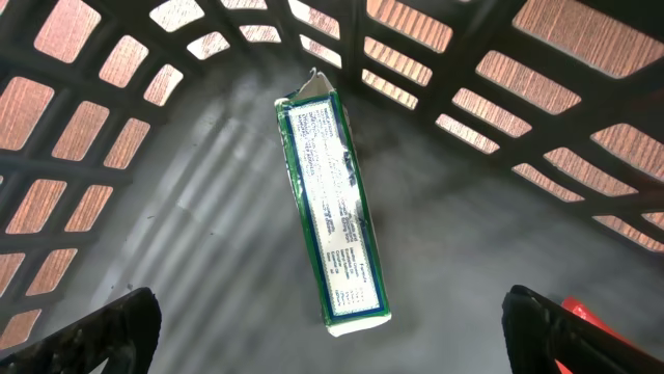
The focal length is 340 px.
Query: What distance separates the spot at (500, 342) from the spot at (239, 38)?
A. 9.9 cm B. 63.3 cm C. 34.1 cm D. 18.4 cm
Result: D
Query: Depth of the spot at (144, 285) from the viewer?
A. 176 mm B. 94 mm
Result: A
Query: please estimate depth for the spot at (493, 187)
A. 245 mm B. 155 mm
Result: B
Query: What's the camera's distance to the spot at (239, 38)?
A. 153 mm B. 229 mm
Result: A
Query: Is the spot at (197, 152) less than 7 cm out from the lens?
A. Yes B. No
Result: B
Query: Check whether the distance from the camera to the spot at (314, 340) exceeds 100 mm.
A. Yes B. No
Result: A
